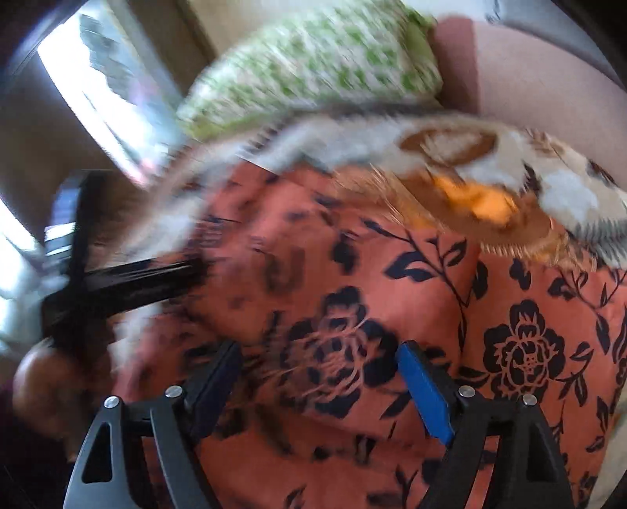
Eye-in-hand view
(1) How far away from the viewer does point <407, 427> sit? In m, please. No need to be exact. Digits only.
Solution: 0.11
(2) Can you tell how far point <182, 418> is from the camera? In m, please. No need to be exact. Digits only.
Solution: 0.06
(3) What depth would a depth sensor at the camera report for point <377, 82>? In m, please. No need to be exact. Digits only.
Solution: 0.26
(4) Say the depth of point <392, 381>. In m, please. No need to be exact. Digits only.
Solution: 0.12
